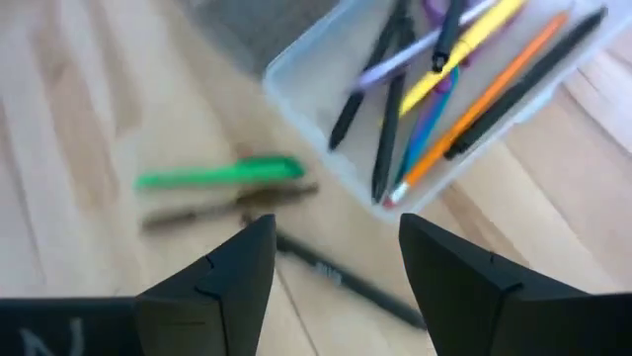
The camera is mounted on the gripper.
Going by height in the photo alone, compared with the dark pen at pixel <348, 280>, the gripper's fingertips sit higher.
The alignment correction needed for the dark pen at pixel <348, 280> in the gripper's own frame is 1.1cm to the right and 7.8cm down.
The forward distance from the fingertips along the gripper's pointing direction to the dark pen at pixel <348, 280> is 7.4cm.
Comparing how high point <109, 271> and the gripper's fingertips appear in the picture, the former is lower.
